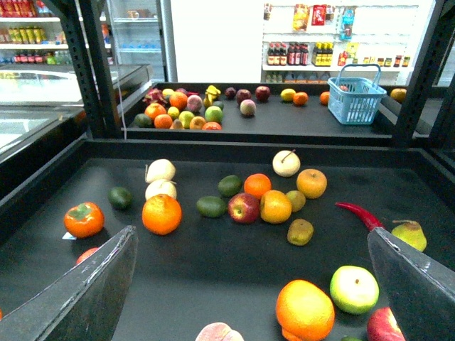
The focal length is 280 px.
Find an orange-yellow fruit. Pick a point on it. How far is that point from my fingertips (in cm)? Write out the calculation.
Where the fingertips would meet: at (249, 237), depth ≈ 10.0 cm
Orange-yellow fruit: at (276, 206), depth ≈ 71.3 cm
Forward = object depth − fingertip depth = 71.3 − 10.0 = 61.3 cm
Right of the fingertips ≈ 11.6 cm
Down from the fingertips ≈ 5.9 cm
Total distance = √(forward² + right² + down²) = √(61.3² + 11.6² + 5.9²) = 62.7 cm
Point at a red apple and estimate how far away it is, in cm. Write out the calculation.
Position in the image: (243, 207)
Opposite edges: (227, 208), (259, 208)
Span in the image = 259 − 227 = 32 px
Actual span ≈ 8.0 cm
Distance from the camera = focal length × actual span ÷ span in the image = 280 × 8.0 ÷ 32 = 70.0 cm
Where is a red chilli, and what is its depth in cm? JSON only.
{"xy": [359, 214], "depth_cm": 74.9}
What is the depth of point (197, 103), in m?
1.545
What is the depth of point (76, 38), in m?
0.842
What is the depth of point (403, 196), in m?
0.839
